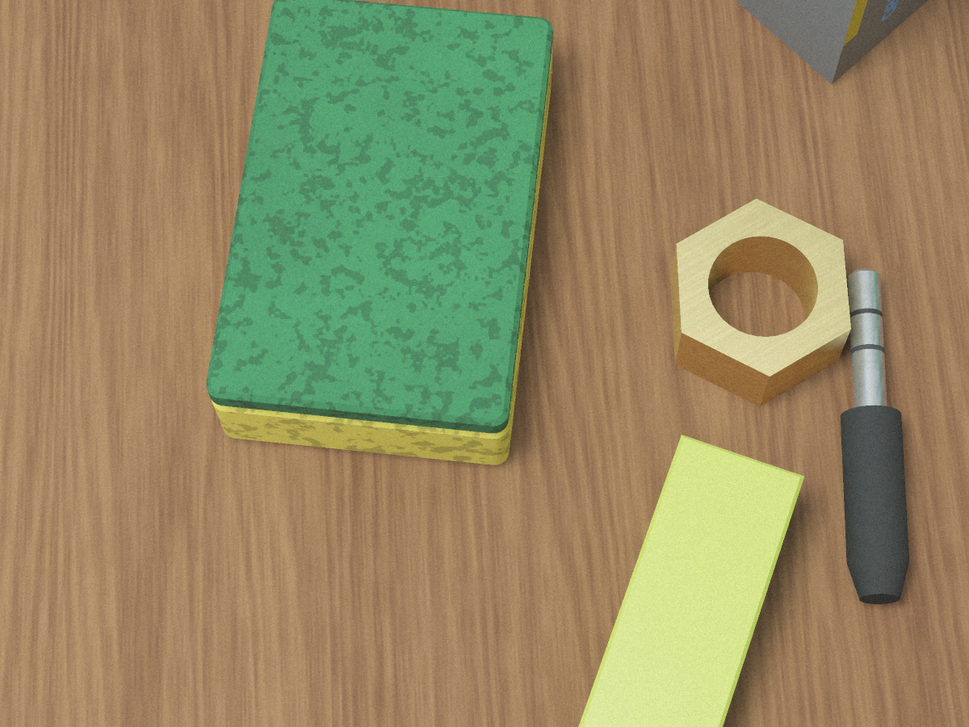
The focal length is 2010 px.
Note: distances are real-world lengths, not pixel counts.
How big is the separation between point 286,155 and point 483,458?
6.9 cm

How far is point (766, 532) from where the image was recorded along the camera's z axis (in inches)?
14.28

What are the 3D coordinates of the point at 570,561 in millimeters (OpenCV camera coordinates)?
(16, 38, 381)

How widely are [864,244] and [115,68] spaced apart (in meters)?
0.160

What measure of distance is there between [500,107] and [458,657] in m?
0.106

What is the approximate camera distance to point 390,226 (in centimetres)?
37.9

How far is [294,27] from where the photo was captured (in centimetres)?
39.6

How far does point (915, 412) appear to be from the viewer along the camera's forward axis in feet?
1.284

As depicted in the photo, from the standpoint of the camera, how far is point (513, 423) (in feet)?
1.285

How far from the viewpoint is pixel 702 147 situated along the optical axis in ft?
1.355

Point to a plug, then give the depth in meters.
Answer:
(873, 456), 0.376 meters

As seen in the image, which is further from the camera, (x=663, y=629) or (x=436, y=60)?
(x=436, y=60)

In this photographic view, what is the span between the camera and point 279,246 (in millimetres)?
378

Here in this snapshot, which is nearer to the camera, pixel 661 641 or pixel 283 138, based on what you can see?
pixel 661 641

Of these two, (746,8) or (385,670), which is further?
(746,8)

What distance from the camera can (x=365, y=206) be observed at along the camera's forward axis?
0.381 metres

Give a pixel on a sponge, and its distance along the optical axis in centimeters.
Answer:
(384, 231), 37.9 centimeters

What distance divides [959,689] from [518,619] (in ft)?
0.272

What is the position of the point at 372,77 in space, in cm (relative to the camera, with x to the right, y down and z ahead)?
(-2.2, -5.6, 39.1)
